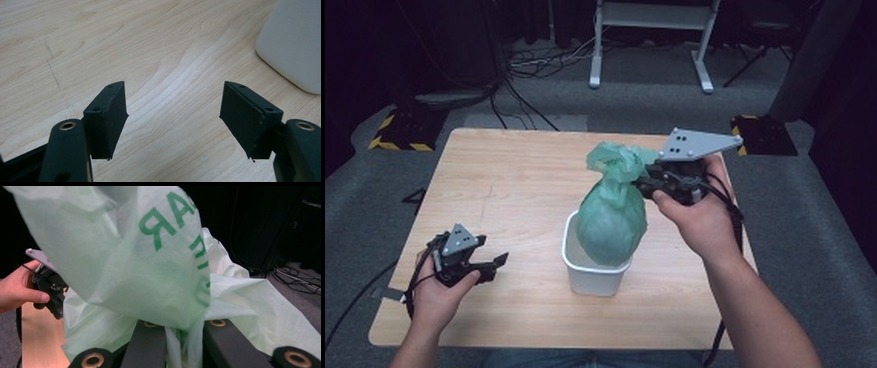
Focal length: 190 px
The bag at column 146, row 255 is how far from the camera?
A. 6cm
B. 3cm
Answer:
A
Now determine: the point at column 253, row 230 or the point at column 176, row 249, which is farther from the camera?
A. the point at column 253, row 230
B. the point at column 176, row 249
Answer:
A
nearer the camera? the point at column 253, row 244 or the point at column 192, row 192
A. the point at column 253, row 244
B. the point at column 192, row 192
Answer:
B
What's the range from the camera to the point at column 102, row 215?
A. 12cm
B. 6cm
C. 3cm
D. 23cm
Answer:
B
